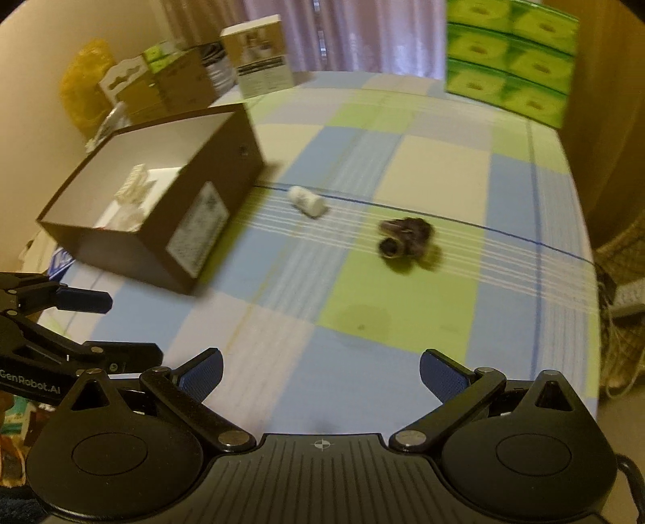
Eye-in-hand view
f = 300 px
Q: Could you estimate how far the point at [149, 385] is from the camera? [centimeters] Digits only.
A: 7
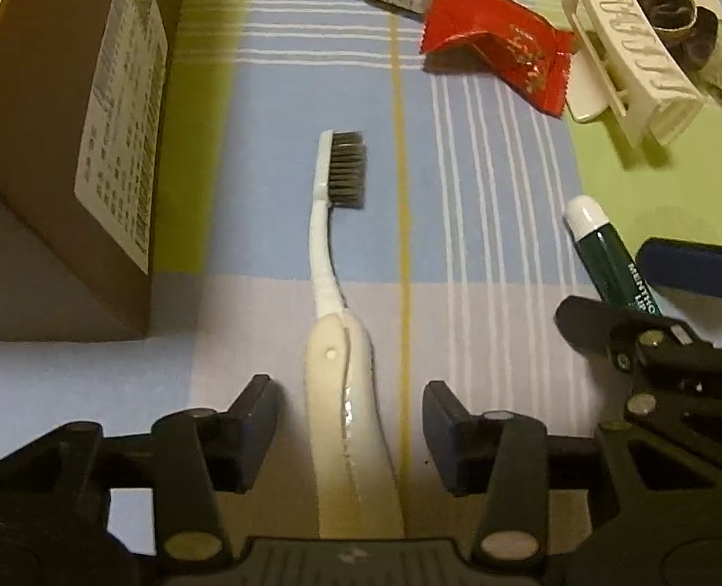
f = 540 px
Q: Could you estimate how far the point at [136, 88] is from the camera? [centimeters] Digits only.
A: 15
